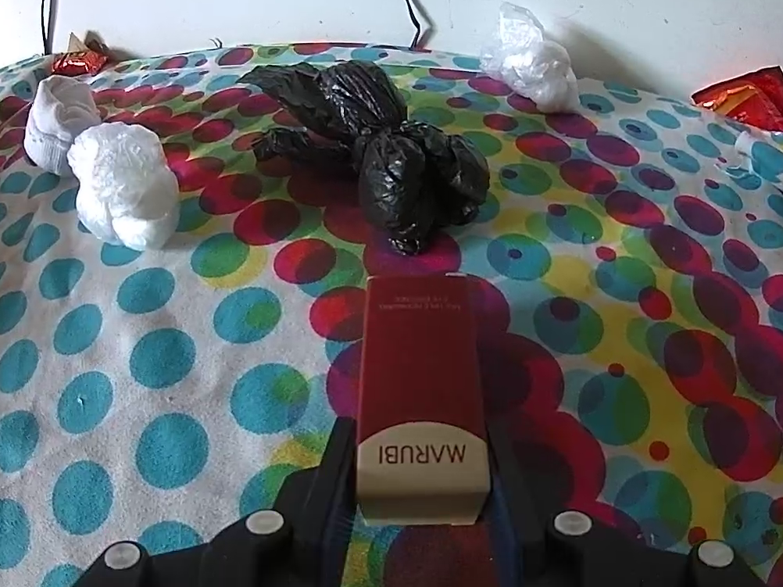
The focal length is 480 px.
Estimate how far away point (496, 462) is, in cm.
9.8
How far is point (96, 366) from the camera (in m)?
0.14
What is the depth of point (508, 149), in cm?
22.7
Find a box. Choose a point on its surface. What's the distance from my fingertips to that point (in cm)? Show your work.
Where the fingertips would meet: at (419, 436), depth ≈ 12.9 cm
Box: at (423, 464), depth ≈ 9.7 cm
Ahead = object depth - fingertip depth = 9.7 - 12.9 = -3.2 cm
Right of the fingertips ≈ 0.0 cm
Down from the fingertips ≈ -0.3 cm
Distance = √(ahead² + right² + down²) = √((-3.2)² + 0.0² + (-0.3)²) = 3.2 cm
